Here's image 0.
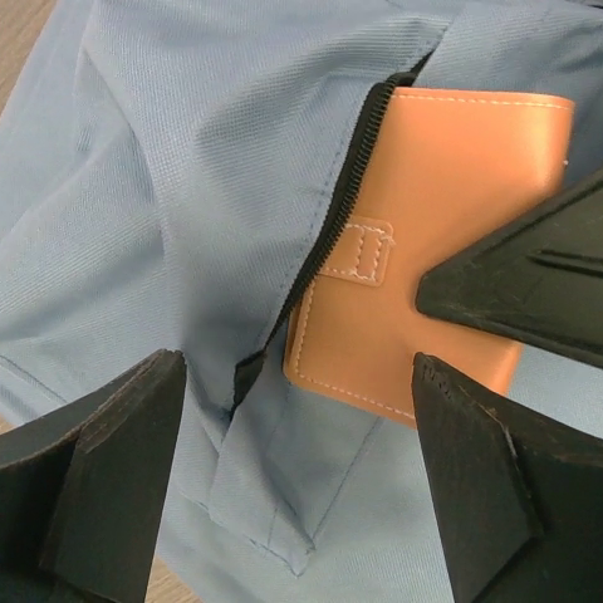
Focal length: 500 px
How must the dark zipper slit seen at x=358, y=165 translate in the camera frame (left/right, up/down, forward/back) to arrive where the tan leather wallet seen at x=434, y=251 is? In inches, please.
right 0.9, then down 1.1, then back 0.2
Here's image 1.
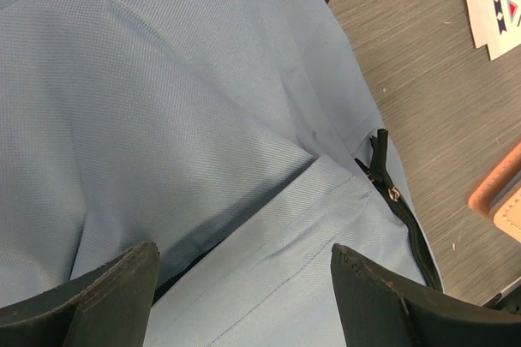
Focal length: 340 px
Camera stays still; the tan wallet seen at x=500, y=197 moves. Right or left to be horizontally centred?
left
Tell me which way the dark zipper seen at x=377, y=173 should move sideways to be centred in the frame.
left
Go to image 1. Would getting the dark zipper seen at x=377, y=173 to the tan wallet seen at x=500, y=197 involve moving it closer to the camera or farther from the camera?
closer
